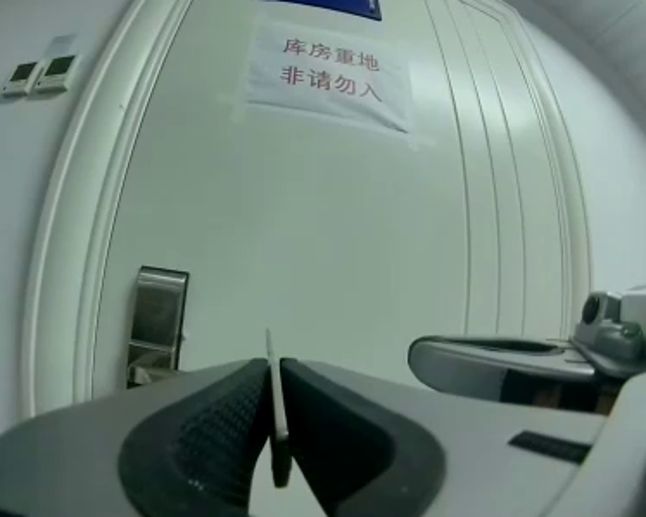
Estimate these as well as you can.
The distance from the camera to the paper sign @ (329, 76) is 15.7 in.
The distance between the lens and pixel (382, 87) is 16.8 in.
Pixel (382, 87) lies at a distance from pixel (47, 173) of about 23.8 in.
Pixel (49, 246) has a depth from the camera of 9.5 in.
Looking through the camera, pixel (151, 341) is about 11.3 in away.
